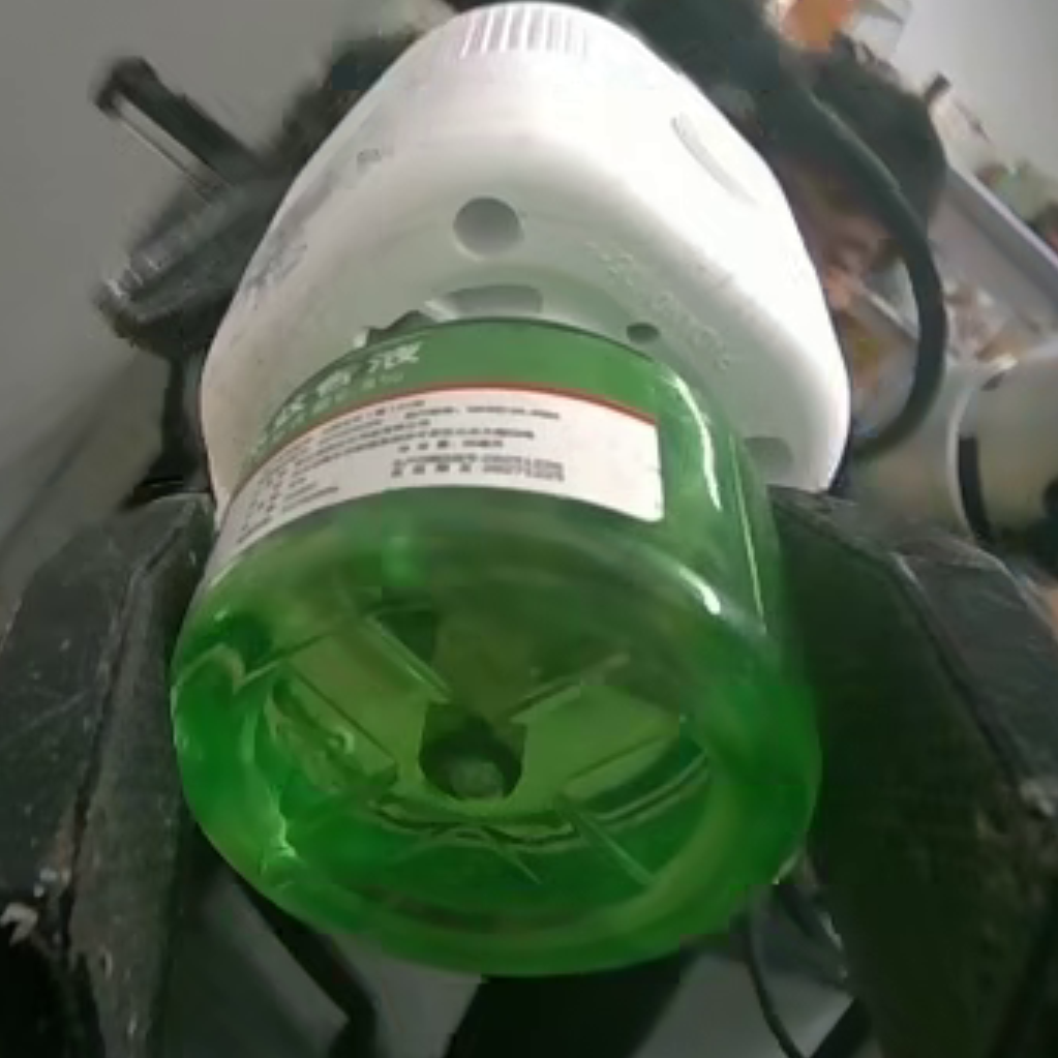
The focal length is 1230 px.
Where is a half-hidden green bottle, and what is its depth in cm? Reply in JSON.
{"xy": [494, 730], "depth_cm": 8.1}
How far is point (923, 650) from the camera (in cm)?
7.0
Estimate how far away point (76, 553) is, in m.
0.084
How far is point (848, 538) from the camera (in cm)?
8.0
